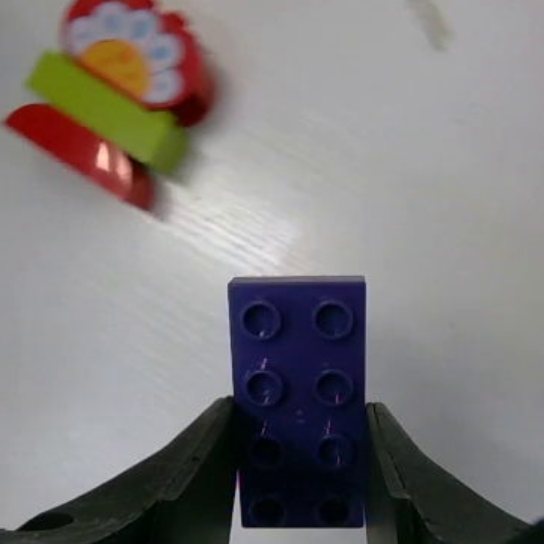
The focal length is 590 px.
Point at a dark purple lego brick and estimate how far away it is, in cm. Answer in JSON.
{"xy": [297, 359], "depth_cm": 13.4}
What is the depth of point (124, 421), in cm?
28.8
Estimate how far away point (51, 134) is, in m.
0.25
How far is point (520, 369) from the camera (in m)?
0.28
